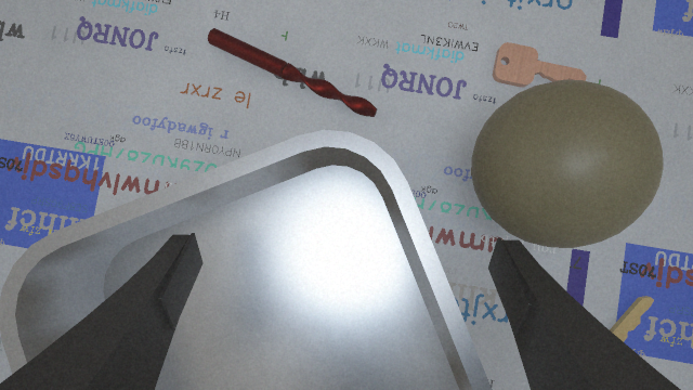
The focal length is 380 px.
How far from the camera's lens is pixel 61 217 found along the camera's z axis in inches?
7.19

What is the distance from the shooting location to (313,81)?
0.586 ft

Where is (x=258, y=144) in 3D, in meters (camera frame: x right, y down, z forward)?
(-0.042, -0.024, 0.183)

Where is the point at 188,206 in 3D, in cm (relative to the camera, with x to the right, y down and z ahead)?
(-6.1, 0.4, 14.9)

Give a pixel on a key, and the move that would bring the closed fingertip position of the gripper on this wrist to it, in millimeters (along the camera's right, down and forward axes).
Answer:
(528, 66), offset (85, -80, 40)

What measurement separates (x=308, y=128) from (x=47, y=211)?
0.429 feet

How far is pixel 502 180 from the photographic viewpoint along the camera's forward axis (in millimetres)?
133

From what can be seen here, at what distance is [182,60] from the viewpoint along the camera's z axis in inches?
7.33

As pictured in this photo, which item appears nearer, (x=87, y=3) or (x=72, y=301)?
(x=72, y=301)

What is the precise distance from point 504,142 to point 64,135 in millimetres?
198

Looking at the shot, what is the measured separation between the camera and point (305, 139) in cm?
13.3

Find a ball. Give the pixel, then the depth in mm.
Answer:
(566, 164), 119 mm

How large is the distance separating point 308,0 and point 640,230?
0.625ft

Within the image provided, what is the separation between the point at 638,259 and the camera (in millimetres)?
177

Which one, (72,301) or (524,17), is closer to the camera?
(72,301)

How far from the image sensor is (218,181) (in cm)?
13.3

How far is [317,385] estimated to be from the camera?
17.3cm

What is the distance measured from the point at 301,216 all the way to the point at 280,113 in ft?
0.165
